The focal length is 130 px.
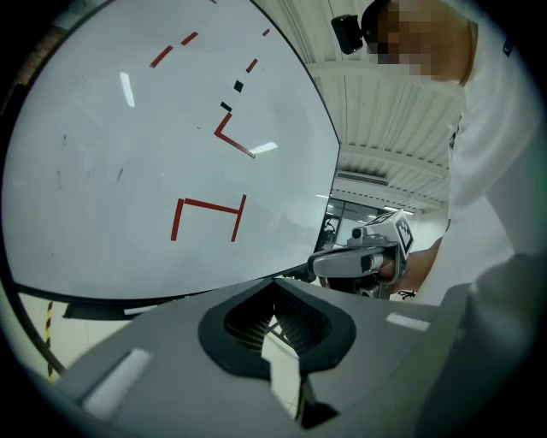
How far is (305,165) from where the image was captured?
0.50 metres

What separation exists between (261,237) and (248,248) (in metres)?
0.06

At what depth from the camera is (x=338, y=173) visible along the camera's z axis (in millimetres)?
3121

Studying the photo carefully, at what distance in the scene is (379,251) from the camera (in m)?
0.15

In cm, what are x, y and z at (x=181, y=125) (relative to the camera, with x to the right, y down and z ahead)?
(-16.1, -16.1, 16.7)

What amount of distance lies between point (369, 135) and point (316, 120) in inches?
81.84

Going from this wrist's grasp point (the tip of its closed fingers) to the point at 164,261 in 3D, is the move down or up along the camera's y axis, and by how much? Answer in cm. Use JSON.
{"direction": "down", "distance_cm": 3.0}

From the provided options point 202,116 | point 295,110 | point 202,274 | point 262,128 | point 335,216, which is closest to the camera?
point 202,116

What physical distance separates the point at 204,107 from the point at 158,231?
0.25m

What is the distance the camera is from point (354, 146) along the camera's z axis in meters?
2.10

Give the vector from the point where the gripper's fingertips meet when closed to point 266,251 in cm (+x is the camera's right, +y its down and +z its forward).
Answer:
(-3.5, 6.5, 32.7)

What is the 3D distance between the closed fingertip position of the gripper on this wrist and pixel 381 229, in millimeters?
174

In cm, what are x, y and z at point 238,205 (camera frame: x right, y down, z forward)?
(-8.7, -2.9, 30.9)

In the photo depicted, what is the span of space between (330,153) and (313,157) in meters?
0.26

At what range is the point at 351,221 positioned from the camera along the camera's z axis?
172.84 inches

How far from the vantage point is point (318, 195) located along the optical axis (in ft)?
2.20

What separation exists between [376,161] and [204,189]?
127.61 inches

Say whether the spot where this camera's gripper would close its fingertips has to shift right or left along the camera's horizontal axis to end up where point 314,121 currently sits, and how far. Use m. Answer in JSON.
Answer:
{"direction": "right", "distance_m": 0.170}

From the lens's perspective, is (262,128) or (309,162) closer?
(262,128)

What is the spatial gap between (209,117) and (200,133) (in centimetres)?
3.9

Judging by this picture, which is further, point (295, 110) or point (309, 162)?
point (309, 162)

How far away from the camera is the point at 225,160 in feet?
0.83

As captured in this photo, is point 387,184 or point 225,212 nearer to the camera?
point 225,212

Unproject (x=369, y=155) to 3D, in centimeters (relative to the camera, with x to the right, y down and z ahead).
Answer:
(180.6, -118.3, 197.3)

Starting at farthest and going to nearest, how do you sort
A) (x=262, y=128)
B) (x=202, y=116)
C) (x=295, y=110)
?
1. (x=295, y=110)
2. (x=262, y=128)
3. (x=202, y=116)

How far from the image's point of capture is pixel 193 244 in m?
0.24

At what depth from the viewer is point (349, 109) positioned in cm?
138.7
